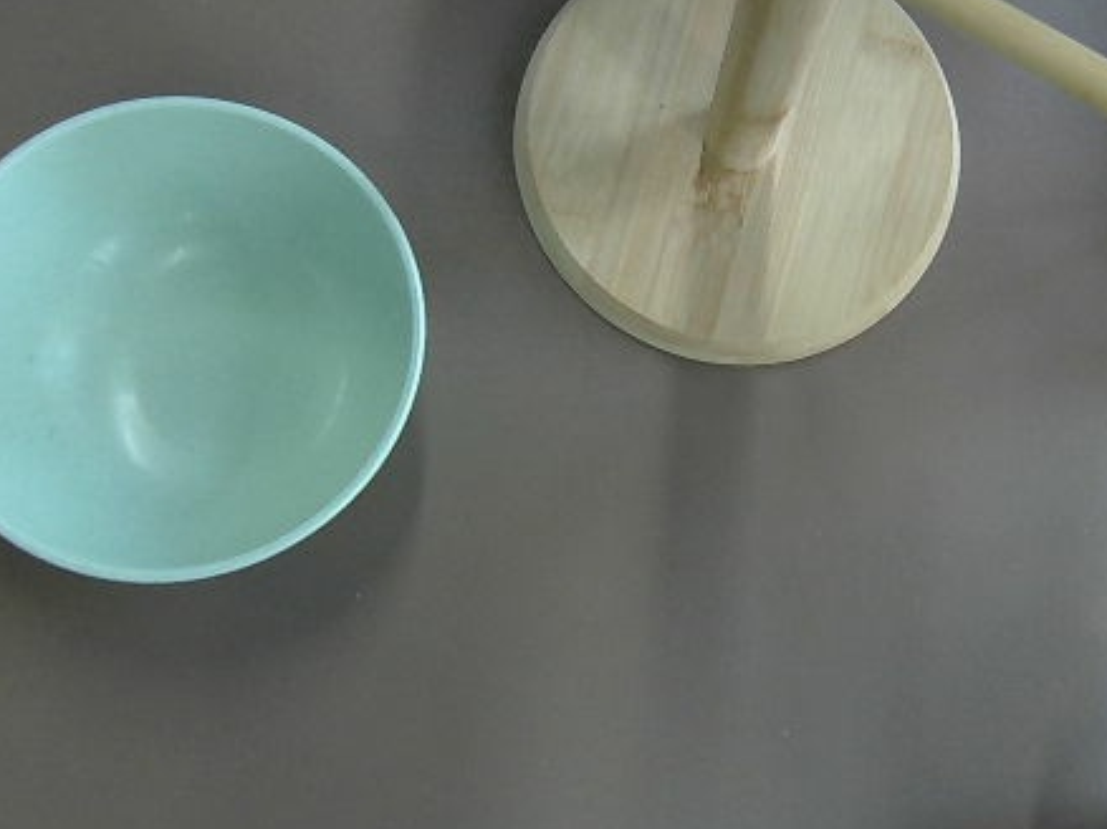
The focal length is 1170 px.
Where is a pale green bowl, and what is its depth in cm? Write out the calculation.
Pixel: (170, 319)
Edge pixels: (166, 99), (166, 580)
Size in the image = 580 - 99 = 481 px
True size ≈ 13.3 cm
Depth = focal length · true size / size in the image = 1170 · 13.3 / 481 = 32.4 cm
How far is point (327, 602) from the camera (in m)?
0.361
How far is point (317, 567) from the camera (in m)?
0.363
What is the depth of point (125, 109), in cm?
32.2
